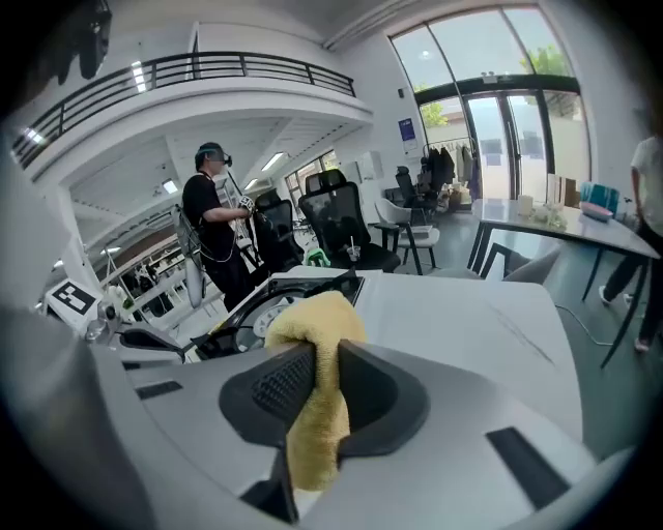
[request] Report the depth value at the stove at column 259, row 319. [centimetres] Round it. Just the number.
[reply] 22
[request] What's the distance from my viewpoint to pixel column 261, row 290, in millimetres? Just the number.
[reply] 311
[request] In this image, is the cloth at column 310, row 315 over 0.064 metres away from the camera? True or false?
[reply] True.
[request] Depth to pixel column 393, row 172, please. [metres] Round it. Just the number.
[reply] 3.12
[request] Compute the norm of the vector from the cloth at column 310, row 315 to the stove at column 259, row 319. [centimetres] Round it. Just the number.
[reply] 16
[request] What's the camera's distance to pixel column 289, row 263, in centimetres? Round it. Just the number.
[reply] 143
